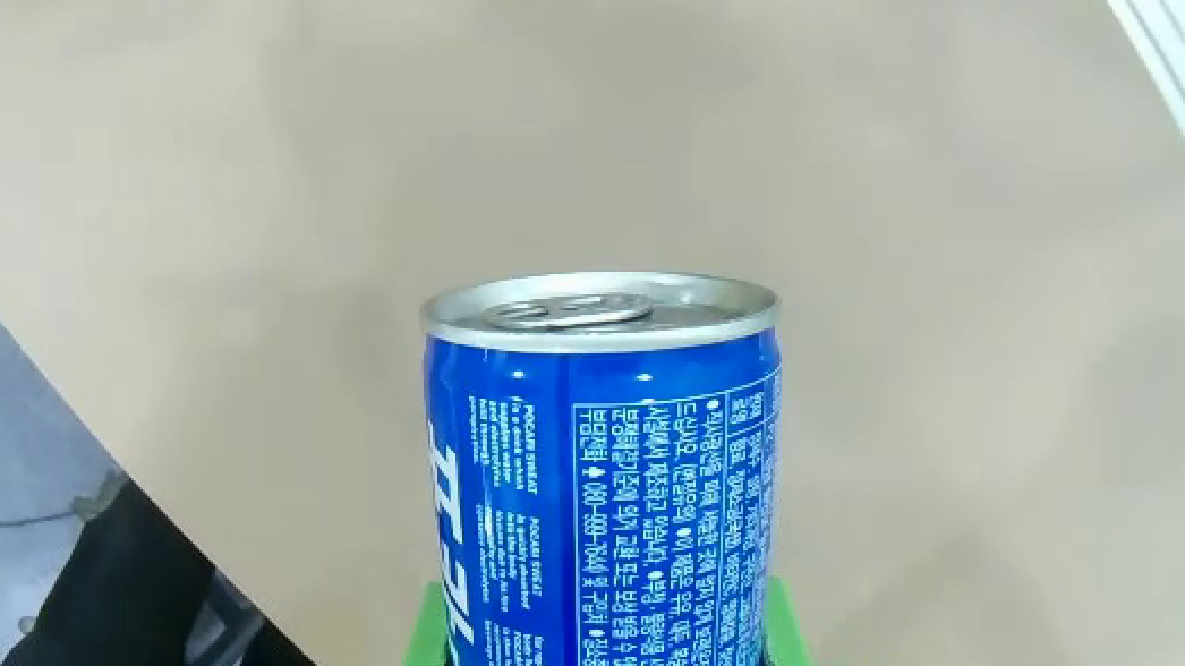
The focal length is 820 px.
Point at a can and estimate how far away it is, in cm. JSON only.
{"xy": [603, 402], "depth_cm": 9.7}
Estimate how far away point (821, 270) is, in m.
0.386
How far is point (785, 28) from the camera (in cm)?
35.2
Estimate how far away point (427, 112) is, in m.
0.378
